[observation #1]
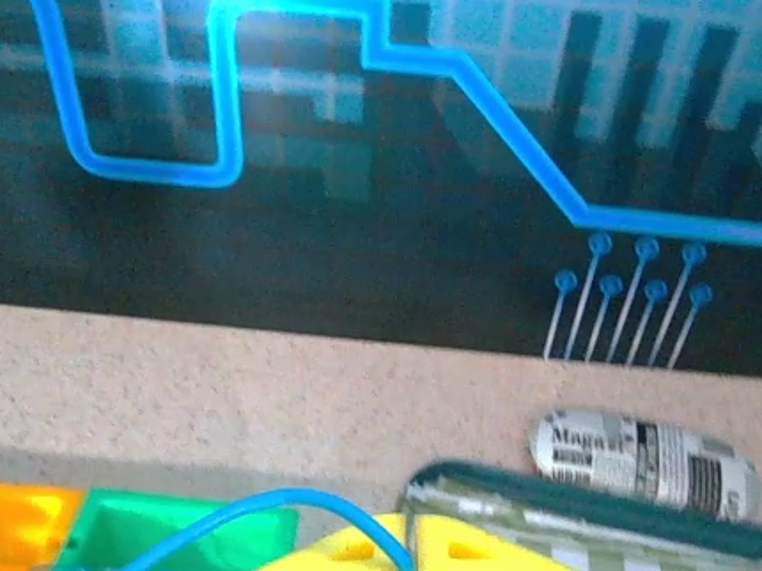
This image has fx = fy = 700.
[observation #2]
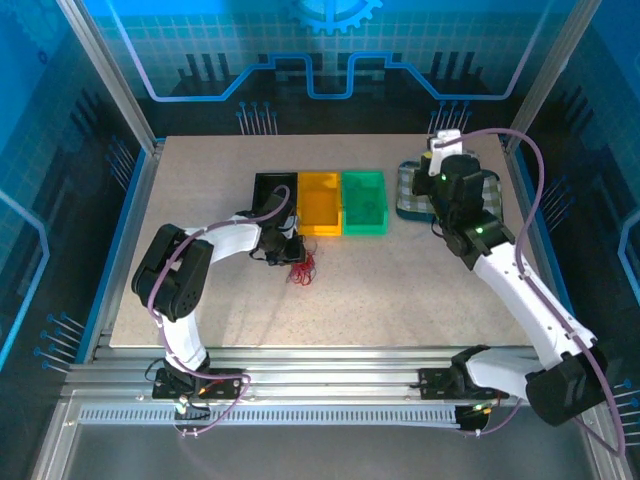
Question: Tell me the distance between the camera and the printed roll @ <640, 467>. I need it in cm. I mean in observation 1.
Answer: 48.4 cm

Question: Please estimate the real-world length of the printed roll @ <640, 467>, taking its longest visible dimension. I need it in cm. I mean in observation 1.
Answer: 16.0 cm

